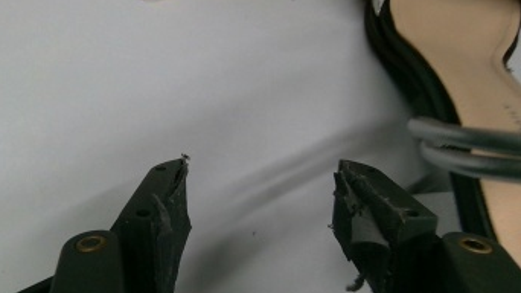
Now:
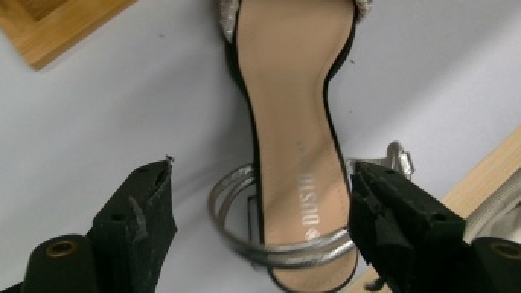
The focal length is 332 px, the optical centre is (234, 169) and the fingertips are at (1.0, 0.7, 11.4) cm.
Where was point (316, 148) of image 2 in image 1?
out of view
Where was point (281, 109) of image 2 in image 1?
[463, 74]
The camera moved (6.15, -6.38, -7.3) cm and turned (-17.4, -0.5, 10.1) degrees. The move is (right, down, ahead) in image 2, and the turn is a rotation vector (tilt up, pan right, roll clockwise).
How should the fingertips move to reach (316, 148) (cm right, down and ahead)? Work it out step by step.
In image 1: out of view, so can't triangulate
Estimated depth ≈ 18.5 cm
Right of the camera = (x - centre x) · depth / focal length = (316 - 234) · 18.5 / 332 = 4.6 cm
Down from the camera = (y - centre y) · depth / focal length = (148 - 169) · 18.5 / 332 = -1.2 cm
Offset = (right, down, depth) - fingertips = (4.6, -1.2, 18.5) - (1.0, 0.7, 11.4) = (3.6, -1.9, 7.1) cm
Between the fingers? no
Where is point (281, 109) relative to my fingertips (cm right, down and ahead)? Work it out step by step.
In image 1: (463, 74)
Lens distortion: small
Corrected for the turn = (463, 74) rotated by (17.4, 0.5, -10.1) degrees = (474, -100)
Shift in y = -100 - 109 = -209 px
Pixels from centre = -100 - 169 = -269 px
Depth = (focal length · move down - pixels from centre · move ahead) / shift = (332 · (-6.38) - (-269) · (-7.3)) / (-209) = (-2118.16 - 1963.7) / (-209) = -4081.86 / (-209) = 19.5 cm
Right of the camera = (x - centre x) · depth / focal length = (281 - 234) · 19.5 / 332 = 2.8 cm
Down from the camera = (y - centre y) · depth / focal length = (109 - 169) · 19.5 / 332 = -3.5 cm
Offset = (right, down, depth) - fingertips = (2.8, -3.5, 19.5) - (1.0, 0.7, 11.4) = (1.8, -4.2, 8.1) cm
Between the fingers? no
